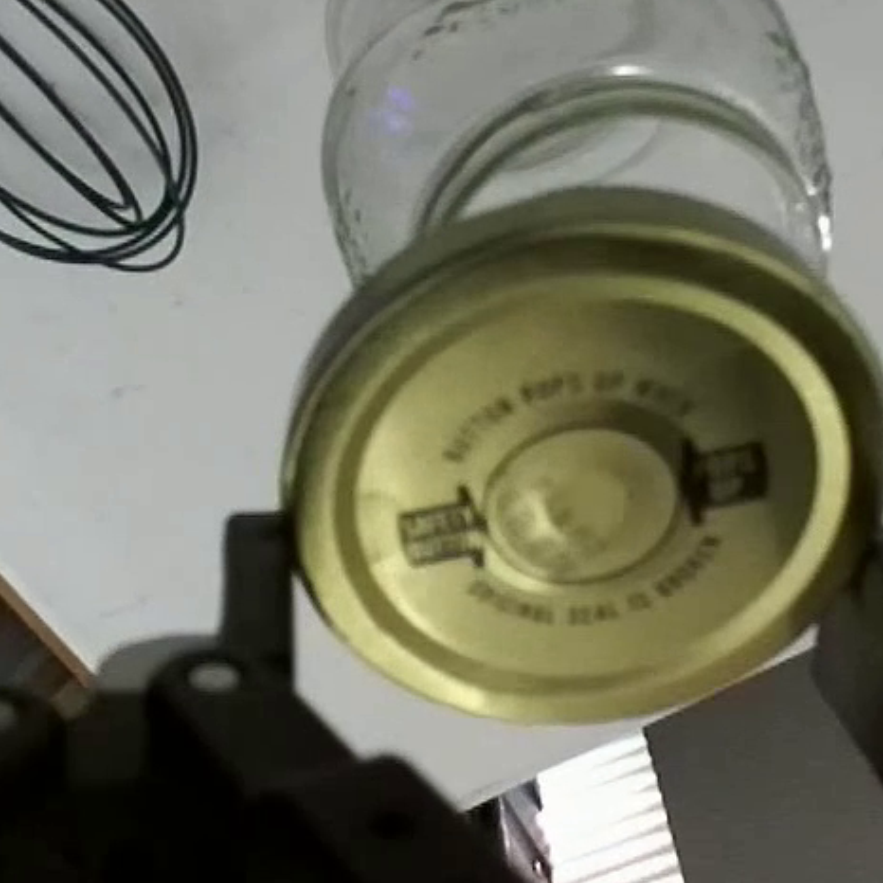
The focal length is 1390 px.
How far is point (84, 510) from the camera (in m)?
0.424
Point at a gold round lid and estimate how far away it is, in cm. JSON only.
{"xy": [594, 436], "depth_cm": 14.9}
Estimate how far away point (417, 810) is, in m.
0.096
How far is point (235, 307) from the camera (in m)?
0.392
